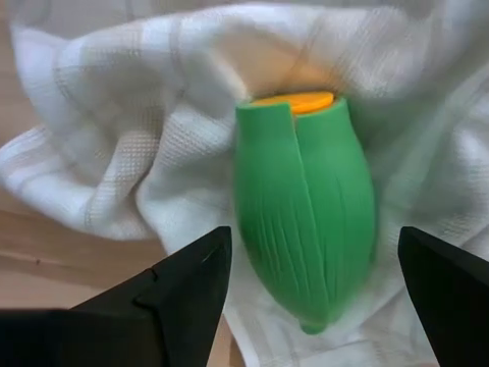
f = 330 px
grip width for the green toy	0.05 m
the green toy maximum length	0.08 m
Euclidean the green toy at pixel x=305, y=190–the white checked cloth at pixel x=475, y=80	0.05 m
